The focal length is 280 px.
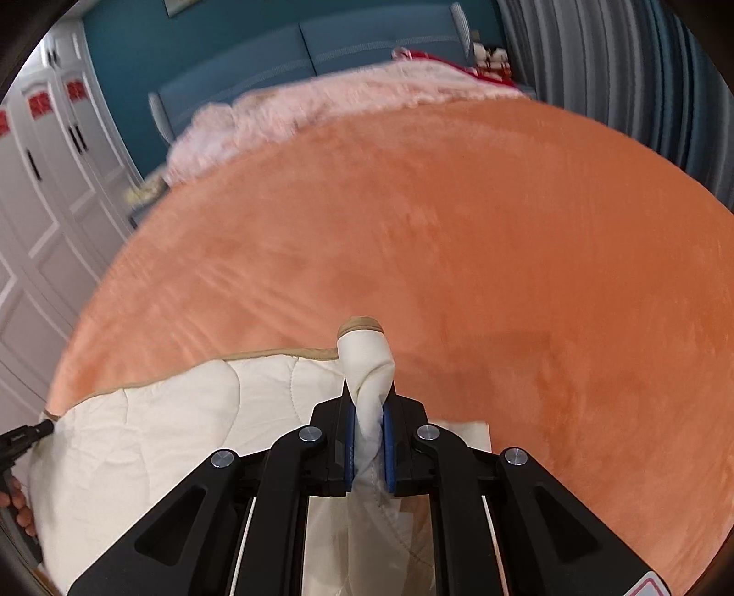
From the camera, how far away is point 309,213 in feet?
1.390

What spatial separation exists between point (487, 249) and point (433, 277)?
0.237 ft

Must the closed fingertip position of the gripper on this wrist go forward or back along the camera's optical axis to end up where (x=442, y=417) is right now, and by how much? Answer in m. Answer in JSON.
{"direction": "forward", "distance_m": 0.050}

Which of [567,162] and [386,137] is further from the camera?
[386,137]

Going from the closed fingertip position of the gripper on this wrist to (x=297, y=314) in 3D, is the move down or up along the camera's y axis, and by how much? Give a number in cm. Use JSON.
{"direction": "up", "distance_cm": 3.2}

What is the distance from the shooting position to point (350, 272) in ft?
0.999

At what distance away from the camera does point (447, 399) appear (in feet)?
0.615

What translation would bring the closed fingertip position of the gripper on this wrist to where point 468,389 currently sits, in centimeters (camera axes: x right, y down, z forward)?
(6.9, 2.0, 5.9)

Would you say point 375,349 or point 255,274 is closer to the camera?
point 375,349

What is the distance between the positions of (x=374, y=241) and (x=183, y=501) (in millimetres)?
316

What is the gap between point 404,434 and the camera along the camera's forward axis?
0.270ft

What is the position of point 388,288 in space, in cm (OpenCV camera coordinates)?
(2.0, -2.0, 27.4)

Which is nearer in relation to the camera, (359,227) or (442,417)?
(442,417)

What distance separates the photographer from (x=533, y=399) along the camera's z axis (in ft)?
0.553

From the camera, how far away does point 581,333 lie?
0.188 metres

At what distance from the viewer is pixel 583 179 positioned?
1.126ft

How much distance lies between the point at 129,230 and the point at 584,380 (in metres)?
2.124

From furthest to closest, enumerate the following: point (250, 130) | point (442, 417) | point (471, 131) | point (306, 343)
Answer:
point (250, 130)
point (471, 131)
point (306, 343)
point (442, 417)

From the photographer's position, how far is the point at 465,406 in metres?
0.180

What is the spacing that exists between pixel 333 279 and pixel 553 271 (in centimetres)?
22.9

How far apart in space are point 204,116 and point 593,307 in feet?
5.396

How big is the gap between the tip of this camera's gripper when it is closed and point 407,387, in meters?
0.081

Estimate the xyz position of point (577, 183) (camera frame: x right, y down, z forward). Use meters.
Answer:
(0.341, -0.207, 0.338)

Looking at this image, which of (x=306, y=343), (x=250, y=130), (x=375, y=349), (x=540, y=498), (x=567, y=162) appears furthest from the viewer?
(x=250, y=130)

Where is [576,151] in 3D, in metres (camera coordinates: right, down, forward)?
(0.451, -0.344, 0.423)

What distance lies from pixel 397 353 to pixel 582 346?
0.154 m

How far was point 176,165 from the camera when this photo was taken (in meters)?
1.019
